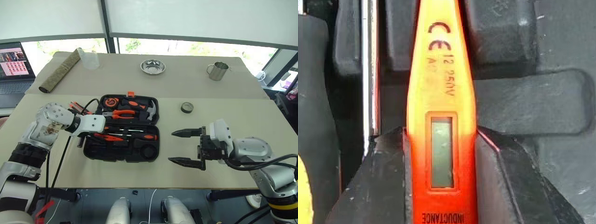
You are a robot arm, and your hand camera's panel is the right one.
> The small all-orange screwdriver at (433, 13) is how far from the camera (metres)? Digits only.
0.097
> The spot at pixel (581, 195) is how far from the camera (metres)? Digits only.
0.114
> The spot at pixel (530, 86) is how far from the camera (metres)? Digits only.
0.117
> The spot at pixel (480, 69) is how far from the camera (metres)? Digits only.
0.109
